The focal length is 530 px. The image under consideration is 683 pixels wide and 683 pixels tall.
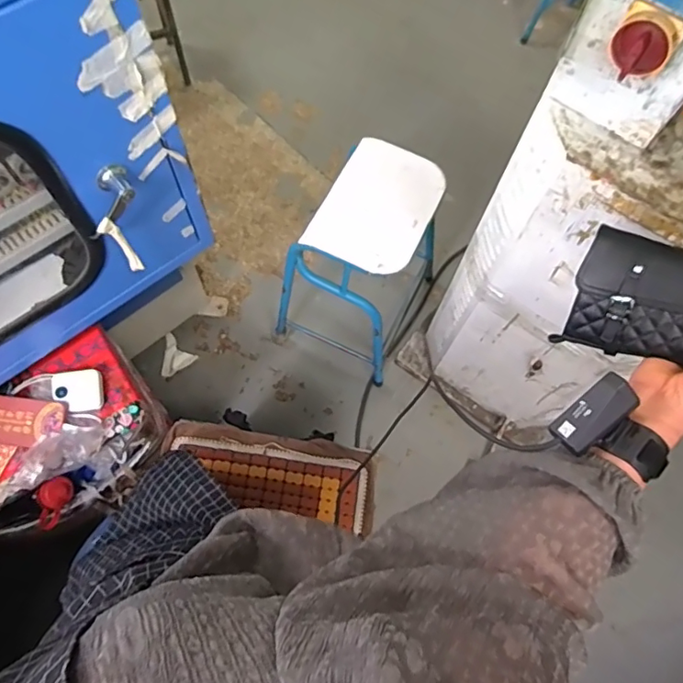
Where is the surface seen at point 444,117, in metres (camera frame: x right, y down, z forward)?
(0.406, -0.879, 2.068)

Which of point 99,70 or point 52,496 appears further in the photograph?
point 52,496

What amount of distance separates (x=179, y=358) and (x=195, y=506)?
2.751ft

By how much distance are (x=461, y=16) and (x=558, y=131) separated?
5.936 ft

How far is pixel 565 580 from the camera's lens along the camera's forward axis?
0.389 meters

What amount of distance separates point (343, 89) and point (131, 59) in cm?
167.0

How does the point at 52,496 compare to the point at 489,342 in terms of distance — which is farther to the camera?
the point at 489,342

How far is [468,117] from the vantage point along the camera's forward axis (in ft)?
6.750

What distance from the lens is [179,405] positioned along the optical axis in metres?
1.449

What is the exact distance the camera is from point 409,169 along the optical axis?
113.9 cm

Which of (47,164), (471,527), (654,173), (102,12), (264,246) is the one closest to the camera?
(471,527)

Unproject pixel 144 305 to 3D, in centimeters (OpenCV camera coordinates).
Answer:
(-46.9, -8.6, 125.4)

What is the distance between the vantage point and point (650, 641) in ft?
4.590

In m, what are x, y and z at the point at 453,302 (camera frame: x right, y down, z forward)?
(0.252, -0.088, 1.189)

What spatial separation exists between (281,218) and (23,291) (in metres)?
0.877

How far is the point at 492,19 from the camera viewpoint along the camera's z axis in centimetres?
212.6

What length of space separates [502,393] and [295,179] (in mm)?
949

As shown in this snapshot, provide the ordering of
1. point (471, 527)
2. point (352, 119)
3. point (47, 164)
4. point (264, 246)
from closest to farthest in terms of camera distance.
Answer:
point (471, 527), point (47, 164), point (264, 246), point (352, 119)

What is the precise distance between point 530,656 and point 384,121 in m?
2.061

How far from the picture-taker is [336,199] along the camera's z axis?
1102mm

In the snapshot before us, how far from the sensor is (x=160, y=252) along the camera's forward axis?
84.9 centimetres

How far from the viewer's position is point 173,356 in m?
1.471

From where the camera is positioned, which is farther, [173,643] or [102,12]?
[102,12]
